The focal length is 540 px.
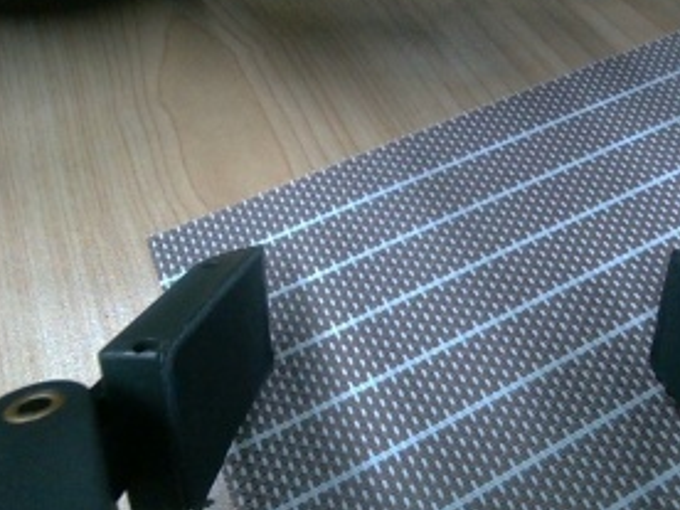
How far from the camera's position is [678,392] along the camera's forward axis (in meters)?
0.08

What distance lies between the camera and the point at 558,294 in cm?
10.3

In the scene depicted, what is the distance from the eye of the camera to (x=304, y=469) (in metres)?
0.09

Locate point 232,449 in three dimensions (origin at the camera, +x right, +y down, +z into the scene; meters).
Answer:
(-0.018, 0.034, 0.096)

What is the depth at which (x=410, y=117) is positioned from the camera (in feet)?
0.43

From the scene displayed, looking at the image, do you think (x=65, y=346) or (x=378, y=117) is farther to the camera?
(x=378, y=117)

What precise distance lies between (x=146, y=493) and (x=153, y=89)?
0.11 meters

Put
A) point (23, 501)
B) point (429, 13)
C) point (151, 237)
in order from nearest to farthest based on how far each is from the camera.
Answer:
1. point (23, 501)
2. point (151, 237)
3. point (429, 13)

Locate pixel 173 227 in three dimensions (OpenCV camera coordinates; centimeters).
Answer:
(-3.6, -0.6, 12.2)

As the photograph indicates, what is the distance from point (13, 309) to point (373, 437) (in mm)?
78

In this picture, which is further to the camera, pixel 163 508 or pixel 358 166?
pixel 358 166

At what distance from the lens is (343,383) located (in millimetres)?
100

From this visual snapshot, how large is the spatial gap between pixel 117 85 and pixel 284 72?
43 millimetres

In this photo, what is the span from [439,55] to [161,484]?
12.0 centimetres

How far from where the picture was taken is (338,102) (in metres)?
0.14

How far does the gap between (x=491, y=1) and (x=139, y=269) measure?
0.12 metres

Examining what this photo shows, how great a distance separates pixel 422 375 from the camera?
0.10m

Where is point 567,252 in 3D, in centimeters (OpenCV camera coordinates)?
(4.8, -0.1, 10.7)

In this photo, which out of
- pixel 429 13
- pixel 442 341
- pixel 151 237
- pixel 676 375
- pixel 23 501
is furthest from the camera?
pixel 429 13

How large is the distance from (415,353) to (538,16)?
0.11m

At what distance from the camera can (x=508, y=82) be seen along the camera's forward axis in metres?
0.13

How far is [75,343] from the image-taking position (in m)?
0.11

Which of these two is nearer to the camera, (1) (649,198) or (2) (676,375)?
(2) (676,375)
